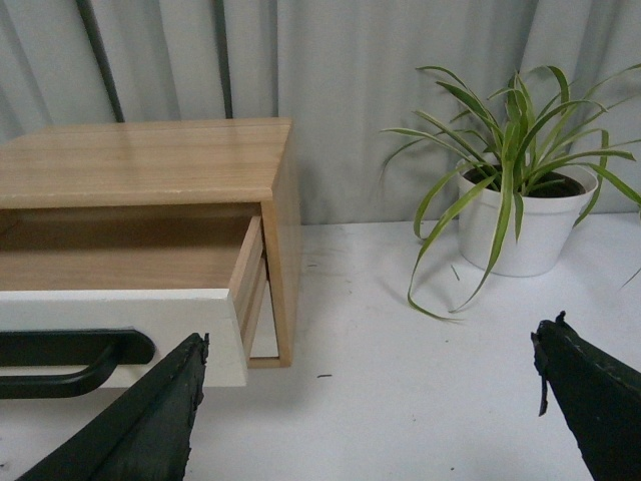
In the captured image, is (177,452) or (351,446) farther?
(351,446)

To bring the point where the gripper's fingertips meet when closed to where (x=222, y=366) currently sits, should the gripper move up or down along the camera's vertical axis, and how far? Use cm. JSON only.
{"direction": "down", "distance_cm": 5.5}

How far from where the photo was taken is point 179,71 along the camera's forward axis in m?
0.554

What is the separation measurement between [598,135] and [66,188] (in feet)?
2.231

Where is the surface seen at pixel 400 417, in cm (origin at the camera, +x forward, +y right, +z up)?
(38.0, 7.6, -16.5)

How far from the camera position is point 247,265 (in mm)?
288

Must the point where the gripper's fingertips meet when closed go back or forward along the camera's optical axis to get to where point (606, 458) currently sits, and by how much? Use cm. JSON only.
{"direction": "back", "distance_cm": 2.1}

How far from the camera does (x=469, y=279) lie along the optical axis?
0.568 meters

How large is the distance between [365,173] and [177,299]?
0.491 metres

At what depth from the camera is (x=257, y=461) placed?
346mm

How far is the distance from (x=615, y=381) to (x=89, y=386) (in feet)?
0.797

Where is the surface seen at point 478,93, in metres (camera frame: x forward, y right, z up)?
(0.597, 0.237, 0.228)

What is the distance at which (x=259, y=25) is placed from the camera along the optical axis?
1.724ft

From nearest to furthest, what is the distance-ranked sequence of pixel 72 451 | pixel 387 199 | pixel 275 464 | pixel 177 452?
1. pixel 72 451
2. pixel 177 452
3. pixel 275 464
4. pixel 387 199

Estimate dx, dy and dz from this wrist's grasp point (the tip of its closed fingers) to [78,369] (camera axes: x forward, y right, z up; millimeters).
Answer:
(151, -162, -56)

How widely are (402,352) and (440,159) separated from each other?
0.343 meters

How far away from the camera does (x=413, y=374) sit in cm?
42.5

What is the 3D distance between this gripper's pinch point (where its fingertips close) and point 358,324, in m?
0.404

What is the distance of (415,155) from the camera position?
0.647 metres

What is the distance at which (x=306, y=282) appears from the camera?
0.578 meters

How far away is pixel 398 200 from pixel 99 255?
472mm

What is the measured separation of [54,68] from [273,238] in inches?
17.54

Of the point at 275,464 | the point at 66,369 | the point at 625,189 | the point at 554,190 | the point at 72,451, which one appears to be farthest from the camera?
the point at 554,190

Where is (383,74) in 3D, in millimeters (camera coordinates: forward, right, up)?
(578, 90, 248)

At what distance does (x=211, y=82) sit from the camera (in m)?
0.563

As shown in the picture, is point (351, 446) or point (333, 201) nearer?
point (351, 446)
